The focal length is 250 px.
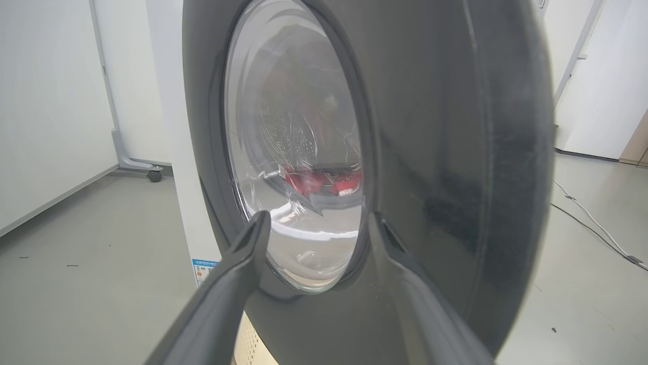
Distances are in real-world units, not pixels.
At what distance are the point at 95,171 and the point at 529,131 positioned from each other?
1384 mm

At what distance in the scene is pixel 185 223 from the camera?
1.866 feet

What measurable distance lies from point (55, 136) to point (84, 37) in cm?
37.3

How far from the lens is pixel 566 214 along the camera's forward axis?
134.7 cm

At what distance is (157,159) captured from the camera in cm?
114.8

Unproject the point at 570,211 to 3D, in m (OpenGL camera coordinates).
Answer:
(1.430, -0.101, -1.382)

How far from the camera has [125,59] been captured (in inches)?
36.79

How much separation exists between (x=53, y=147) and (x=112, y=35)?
472mm

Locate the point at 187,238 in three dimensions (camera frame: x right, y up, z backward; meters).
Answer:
(-0.329, -0.105, -0.587)

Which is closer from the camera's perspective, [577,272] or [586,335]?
[586,335]

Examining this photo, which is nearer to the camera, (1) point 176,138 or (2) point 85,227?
(1) point 176,138

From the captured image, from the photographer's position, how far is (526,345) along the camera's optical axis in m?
0.619

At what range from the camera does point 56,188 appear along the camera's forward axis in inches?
32.51

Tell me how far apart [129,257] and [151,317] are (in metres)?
0.203

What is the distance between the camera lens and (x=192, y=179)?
1.681ft

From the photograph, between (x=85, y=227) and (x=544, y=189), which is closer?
(x=544, y=189)

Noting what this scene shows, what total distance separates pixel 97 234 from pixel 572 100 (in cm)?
371.4

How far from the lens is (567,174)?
1.966 metres

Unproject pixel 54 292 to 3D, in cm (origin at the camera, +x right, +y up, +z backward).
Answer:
(-59.7, -21.8, -51.2)

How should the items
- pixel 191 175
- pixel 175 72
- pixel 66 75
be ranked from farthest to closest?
pixel 66 75, pixel 191 175, pixel 175 72

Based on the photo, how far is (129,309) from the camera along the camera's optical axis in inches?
20.50

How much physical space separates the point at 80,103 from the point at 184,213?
0.781 meters

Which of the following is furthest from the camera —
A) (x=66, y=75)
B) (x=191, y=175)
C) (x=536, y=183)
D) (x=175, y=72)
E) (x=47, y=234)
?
(x=66, y=75)
